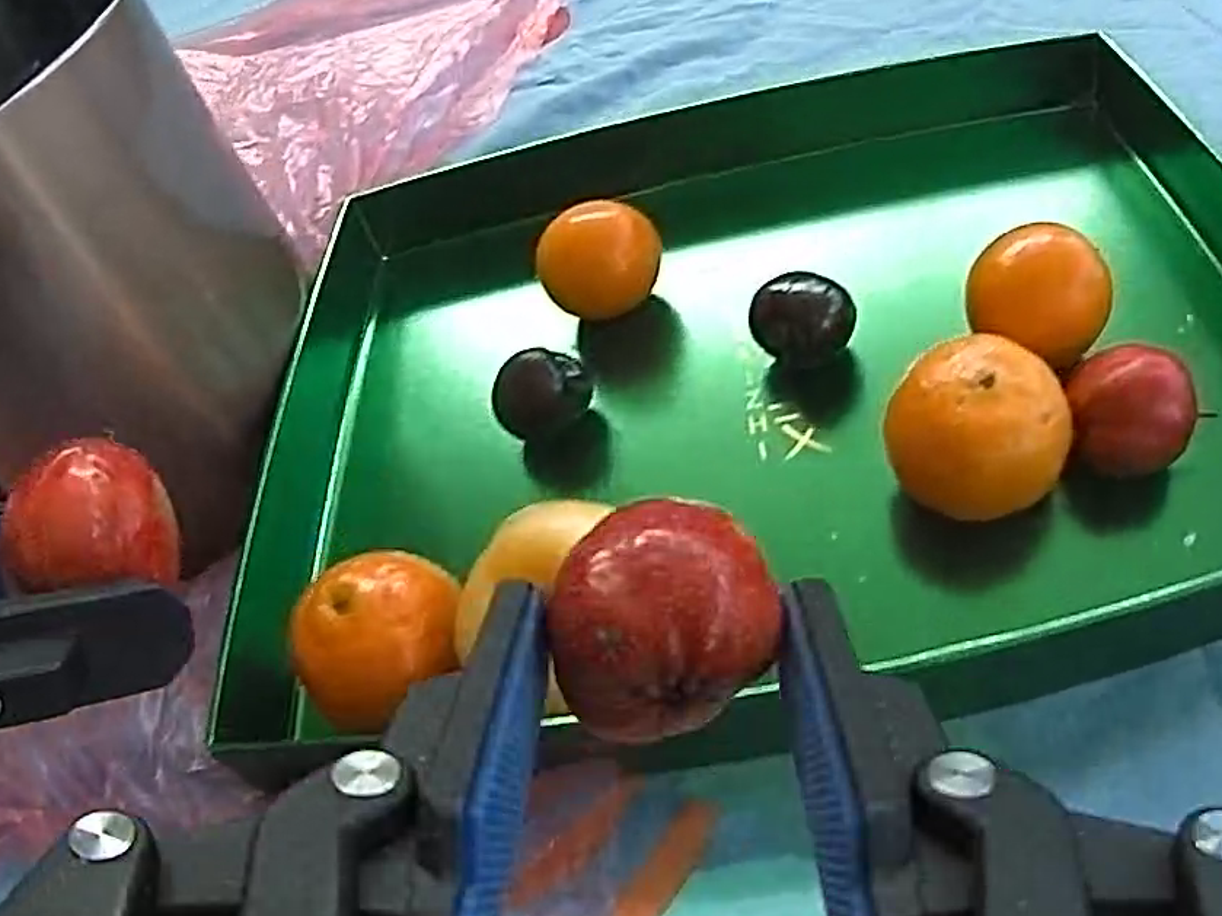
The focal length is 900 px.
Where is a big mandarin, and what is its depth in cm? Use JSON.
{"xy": [973, 428], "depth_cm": 18.8}
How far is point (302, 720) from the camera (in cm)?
20.8
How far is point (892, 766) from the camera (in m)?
0.080
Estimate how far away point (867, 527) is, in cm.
21.5
